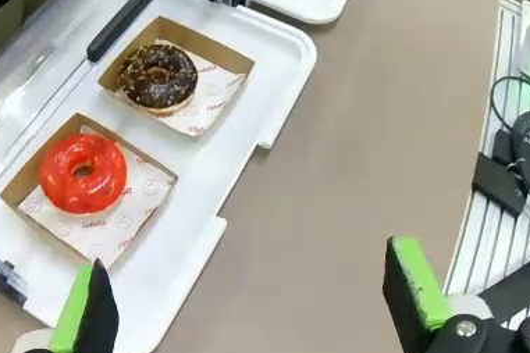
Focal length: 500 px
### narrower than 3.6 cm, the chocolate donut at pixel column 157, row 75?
no

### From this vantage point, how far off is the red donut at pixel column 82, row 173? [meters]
0.515 m

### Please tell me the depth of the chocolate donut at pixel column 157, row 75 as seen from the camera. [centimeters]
58.5 cm

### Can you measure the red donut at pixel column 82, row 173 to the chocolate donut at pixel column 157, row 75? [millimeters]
147 mm

